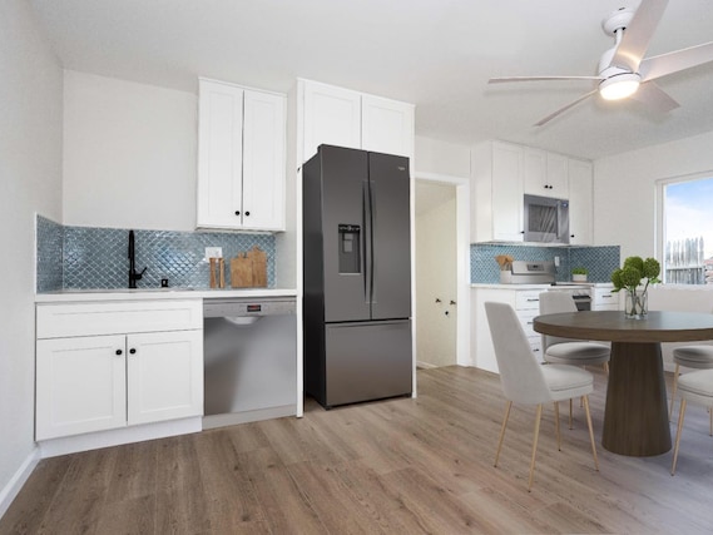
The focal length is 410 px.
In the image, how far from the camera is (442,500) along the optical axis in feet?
6.11

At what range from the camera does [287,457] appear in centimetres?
234

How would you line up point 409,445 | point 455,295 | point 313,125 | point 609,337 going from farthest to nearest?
1. point 455,295
2. point 313,125
3. point 409,445
4. point 609,337

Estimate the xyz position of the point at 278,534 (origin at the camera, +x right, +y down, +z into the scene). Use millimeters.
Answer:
(-308, 1065, 1653)

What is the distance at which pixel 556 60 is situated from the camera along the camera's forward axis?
2.83m

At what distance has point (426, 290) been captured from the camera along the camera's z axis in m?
5.51

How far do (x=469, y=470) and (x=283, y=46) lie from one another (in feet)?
9.17

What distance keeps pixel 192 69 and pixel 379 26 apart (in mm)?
1426

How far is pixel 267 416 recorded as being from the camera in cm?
296

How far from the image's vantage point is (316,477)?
2.10 meters

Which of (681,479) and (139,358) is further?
(139,358)

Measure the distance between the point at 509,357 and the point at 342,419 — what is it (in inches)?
54.8

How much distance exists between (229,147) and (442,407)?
2.61m

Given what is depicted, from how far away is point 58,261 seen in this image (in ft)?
9.50

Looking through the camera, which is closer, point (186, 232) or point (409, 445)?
point (409, 445)

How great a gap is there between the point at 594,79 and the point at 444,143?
97.3 inches

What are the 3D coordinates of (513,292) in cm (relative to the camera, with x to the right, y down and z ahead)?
(160, 26, 415)

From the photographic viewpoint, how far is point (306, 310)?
3393 millimetres

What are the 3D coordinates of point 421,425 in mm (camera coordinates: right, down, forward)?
(446, 1075, 2791)

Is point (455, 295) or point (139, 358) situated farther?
point (455, 295)

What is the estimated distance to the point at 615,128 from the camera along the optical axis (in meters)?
4.10

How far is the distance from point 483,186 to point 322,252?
243cm

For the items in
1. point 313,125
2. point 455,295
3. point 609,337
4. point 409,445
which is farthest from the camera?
point 455,295
